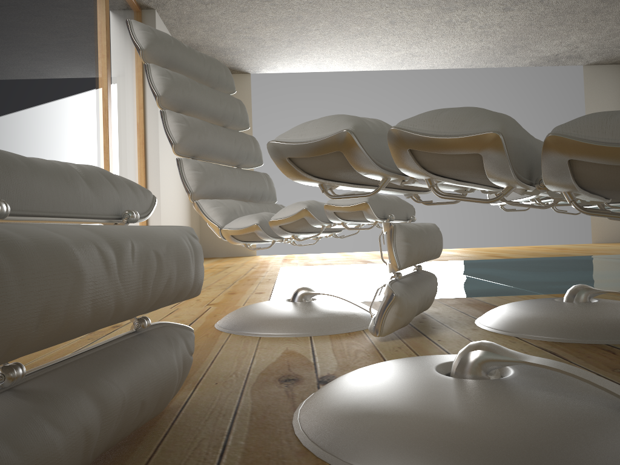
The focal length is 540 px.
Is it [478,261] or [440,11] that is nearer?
[478,261]

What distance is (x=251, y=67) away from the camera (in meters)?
6.95

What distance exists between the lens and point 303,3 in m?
5.08

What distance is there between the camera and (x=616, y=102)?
7.37m

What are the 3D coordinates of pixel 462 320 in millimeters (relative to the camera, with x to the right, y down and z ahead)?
(461, 315, 1624)

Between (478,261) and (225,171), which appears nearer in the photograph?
(225,171)

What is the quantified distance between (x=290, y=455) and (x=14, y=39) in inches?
109

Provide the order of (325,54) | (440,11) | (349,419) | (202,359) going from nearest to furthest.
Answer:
(349,419)
(202,359)
(440,11)
(325,54)

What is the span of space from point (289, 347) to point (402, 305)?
302mm

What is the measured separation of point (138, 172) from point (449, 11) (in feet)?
11.2

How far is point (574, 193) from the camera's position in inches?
23.2

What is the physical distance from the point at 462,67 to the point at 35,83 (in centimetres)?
578

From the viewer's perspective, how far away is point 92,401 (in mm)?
589

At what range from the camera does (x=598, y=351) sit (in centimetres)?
117

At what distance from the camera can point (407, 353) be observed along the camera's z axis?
1.21m

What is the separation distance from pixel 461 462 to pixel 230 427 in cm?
35

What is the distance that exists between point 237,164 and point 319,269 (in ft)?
7.38

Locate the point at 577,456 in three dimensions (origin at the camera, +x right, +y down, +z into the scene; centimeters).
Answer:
(29, 26, 58)

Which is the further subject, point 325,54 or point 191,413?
point 325,54

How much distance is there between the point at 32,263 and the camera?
45 centimetres

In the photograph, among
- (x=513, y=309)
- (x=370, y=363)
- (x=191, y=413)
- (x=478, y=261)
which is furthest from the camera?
(x=478, y=261)

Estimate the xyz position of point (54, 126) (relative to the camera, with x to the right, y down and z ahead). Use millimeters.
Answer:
(-1497, -528, 3142)

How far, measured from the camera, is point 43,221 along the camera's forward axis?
2.03ft
